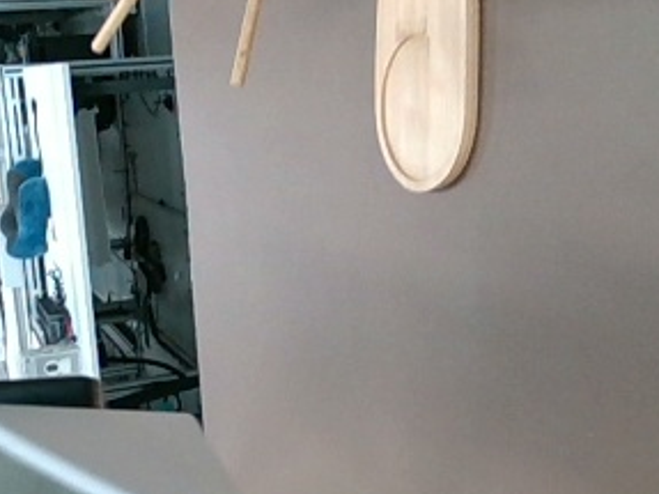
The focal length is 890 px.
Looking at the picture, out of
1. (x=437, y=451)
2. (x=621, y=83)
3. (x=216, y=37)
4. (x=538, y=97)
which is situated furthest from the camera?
(x=216, y=37)

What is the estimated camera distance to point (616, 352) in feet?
2.002

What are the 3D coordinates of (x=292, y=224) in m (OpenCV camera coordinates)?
(-0.046, -0.025, 1.062)

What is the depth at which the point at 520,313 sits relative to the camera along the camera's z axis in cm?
70.0

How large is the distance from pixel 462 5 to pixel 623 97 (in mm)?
171

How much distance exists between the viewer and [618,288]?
0.604 meters

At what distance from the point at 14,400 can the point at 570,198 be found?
0.504m

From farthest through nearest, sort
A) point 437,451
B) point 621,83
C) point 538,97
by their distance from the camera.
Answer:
point 437,451
point 538,97
point 621,83

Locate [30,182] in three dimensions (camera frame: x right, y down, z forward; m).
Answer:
(-0.939, -0.202, 2.743)

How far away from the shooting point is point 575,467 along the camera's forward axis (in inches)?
25.85

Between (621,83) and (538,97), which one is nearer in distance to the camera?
(621,83)

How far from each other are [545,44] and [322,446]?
0.575 m

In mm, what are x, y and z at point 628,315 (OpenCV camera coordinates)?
(191, 47, 600)

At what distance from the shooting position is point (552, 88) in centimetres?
64.6

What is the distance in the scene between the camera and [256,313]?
1.208 m

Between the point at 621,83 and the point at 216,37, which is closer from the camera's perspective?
the point at 621,83

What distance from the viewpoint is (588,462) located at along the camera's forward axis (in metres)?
0.644

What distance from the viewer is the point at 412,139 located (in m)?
0.788

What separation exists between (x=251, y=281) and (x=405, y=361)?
1.312 ft

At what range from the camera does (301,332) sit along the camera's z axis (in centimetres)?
107.6

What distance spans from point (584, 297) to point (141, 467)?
1.662ft

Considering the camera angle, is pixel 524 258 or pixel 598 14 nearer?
pixel 598 14
